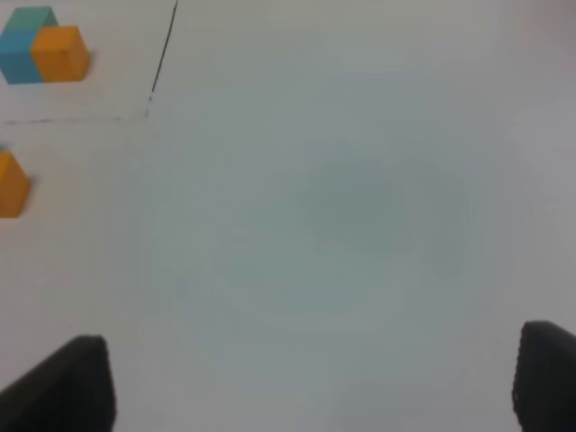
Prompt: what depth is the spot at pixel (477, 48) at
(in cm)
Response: Around 58.8cm.

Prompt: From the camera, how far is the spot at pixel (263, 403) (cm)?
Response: Around 35.0cm.

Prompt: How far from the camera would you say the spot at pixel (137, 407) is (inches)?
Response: Around 13.7in.

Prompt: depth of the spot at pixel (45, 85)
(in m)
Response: Around 0.548m.

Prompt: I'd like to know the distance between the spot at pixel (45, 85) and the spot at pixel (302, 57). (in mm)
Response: Around 260mm.

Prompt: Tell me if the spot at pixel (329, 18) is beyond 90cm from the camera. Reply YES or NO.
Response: NO.

